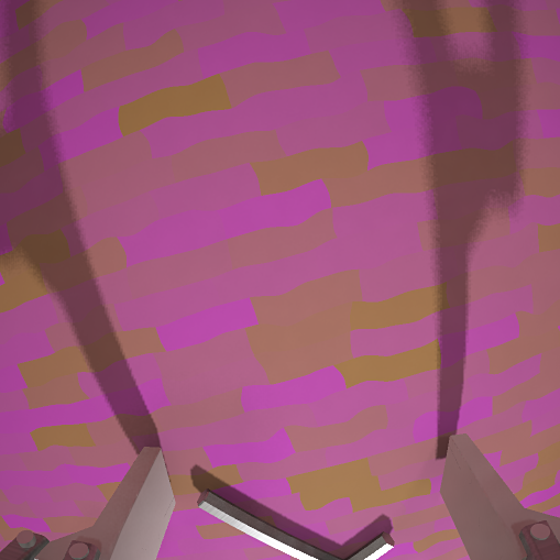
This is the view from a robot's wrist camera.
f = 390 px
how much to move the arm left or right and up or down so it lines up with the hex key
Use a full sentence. To face the hex key head-on, the hand should translate 0.004 m left and 0.030 m down.
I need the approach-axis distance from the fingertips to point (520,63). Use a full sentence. To be level with point (520,63), the gripper must still advance 0.005 m.
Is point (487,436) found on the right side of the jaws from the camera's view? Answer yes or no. yes
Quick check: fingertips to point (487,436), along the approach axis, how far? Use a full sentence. The approach depth from the fingertips to point (487,436) is about 0.006 m.
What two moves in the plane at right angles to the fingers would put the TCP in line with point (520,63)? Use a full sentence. The sideways and vertical offset from the gripper's axis to point (520,63) is 0.060 m right and 0.122 m up.
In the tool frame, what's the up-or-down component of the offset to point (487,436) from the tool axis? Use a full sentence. Relative to where the jaws point in the wrist view, point (487,436) is 0.007 m up.
